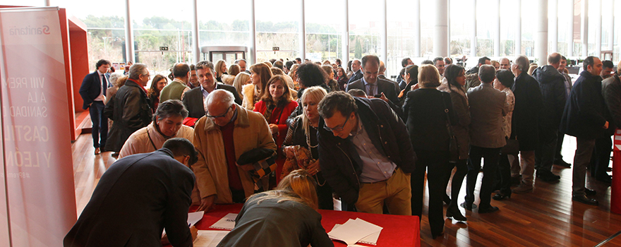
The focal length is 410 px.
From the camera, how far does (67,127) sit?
6.95 feet

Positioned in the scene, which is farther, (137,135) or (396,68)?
(396,68)

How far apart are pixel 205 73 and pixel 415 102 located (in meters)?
2.17

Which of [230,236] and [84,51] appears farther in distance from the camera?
[84,51]

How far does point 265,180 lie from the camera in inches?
123

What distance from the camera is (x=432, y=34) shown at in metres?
16.6

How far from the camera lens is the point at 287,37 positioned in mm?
14227

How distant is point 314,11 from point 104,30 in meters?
6.80

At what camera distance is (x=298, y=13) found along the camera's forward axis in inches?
559

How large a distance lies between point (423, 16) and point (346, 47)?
3709mm

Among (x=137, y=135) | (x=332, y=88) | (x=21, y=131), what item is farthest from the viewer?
(x=332, y=88)

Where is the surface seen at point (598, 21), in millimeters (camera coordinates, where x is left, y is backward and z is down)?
(-16242, -22875, -5745)

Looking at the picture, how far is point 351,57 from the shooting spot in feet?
50.3

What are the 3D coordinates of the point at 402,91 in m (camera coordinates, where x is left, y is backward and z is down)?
(-1.08, -4.75, -0.38)

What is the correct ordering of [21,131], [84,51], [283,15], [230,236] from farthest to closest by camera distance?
1. [283,15]
2. [84,51]
3. [21,131]
4. [230,236]

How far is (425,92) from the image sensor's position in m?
3.32

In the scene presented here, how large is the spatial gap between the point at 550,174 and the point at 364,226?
12.8 ft

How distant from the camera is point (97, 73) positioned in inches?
282

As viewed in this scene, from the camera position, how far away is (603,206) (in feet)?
13.9

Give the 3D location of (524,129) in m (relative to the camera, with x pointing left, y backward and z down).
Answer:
(-2.37, -4.49, 0.07)

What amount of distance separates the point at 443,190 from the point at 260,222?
2.57m

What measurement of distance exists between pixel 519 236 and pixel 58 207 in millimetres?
3530

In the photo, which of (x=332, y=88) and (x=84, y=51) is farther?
(x=84, y=51)
